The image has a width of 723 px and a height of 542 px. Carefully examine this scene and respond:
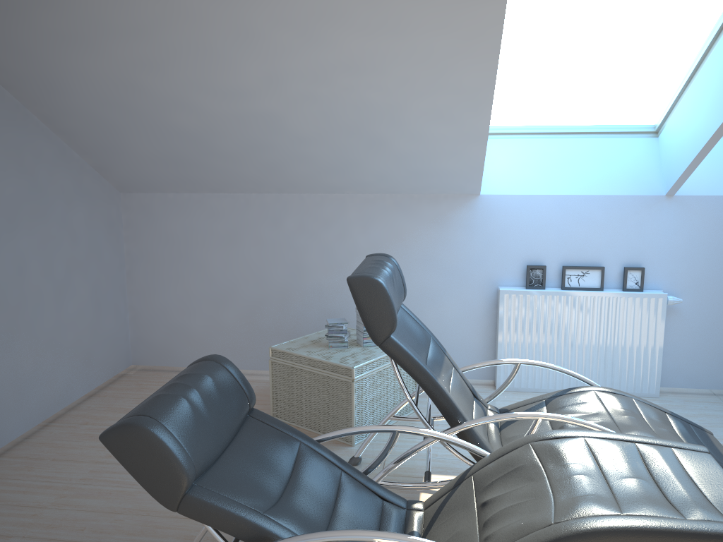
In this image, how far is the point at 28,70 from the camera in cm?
356

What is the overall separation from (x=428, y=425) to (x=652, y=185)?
9.42ft

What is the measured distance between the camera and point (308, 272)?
5.01 m

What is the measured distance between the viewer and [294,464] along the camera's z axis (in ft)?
7.90

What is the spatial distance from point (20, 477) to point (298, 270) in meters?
2.37

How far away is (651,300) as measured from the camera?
15.0 feet

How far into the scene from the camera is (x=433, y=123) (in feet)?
12.6

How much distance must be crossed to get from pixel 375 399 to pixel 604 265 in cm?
205

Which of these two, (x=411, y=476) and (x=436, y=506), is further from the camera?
(x=411, y=476)

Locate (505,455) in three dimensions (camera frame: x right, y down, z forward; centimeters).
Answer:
(56, 71, 241)

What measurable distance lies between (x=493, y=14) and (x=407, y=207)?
206cm

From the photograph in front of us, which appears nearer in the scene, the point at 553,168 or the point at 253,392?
the point at 253,392

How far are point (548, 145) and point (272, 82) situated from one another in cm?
233

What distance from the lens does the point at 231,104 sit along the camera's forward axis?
377 cm

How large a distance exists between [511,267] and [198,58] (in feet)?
8.92

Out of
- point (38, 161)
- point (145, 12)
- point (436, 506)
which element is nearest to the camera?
point (436, 506)

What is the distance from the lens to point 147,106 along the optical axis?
12.6 feet

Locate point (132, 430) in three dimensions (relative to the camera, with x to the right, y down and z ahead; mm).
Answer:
(-693, 481, 1893)

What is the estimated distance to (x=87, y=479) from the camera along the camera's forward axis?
348 centimetres

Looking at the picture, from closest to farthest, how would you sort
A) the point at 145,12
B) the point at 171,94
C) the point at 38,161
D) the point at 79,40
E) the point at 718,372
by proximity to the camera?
the point at 145,12 < the point at 79,40 < the point at 171,94 < the point at 38,161 < the point at 718,372

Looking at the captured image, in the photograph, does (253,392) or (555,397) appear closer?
(253,392)

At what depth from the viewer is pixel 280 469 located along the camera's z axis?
2.33 meters

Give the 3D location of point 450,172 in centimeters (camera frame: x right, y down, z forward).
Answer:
(63, -70, 443)
